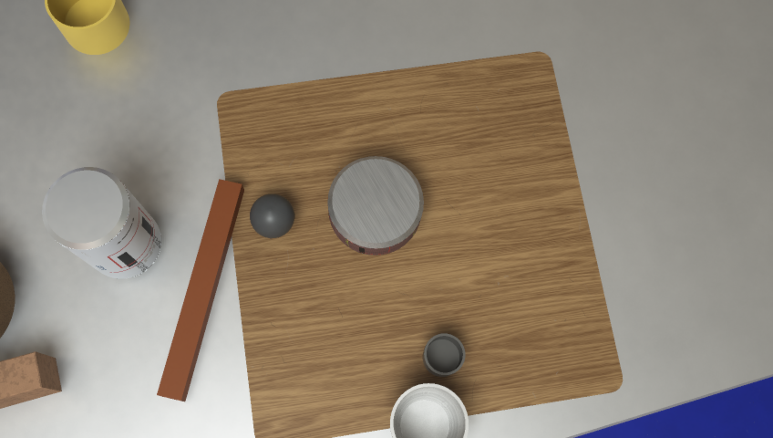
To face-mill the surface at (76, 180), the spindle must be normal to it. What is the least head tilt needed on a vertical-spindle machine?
0 deg
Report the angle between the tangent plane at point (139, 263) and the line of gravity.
0 deg
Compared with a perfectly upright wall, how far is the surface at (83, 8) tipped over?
90 deg
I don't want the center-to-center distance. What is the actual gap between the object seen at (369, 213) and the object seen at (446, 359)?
8.5cm
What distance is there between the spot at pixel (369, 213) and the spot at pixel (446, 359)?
14.4cm
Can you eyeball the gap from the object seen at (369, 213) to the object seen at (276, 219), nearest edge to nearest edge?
3.0cm
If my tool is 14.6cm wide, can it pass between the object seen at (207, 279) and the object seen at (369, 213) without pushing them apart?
no
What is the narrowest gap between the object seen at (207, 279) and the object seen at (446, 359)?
19.0cm
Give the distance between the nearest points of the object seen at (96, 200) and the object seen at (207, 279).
3.7cm
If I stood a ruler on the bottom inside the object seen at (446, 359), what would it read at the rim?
2.0cm
